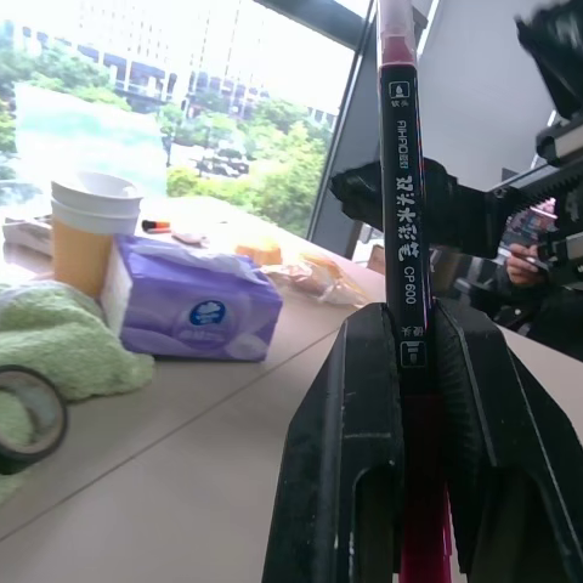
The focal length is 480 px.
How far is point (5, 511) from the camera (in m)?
0.219
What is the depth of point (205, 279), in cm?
35.2
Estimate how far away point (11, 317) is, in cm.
27.8
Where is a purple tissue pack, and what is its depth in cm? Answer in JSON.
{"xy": [175, 300], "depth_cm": 33.3}
